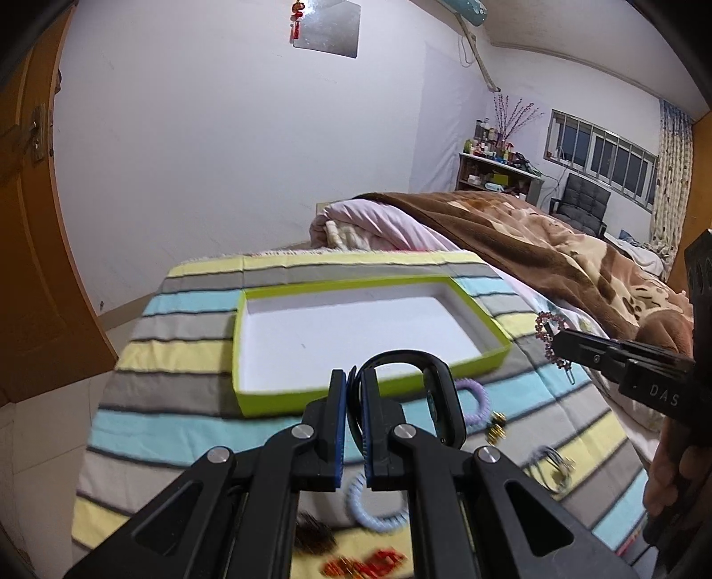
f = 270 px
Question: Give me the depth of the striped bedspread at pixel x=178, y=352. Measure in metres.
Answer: 0.253 metres

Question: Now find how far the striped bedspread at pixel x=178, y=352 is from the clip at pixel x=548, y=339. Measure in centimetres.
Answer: 34.6 centimetres

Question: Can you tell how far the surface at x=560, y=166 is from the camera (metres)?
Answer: 1.659 metres

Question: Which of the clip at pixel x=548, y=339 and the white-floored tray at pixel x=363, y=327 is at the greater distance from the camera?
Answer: the white-floored tray

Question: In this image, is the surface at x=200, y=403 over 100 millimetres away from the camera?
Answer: yes

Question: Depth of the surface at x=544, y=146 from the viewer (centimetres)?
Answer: 169.0 centimetres

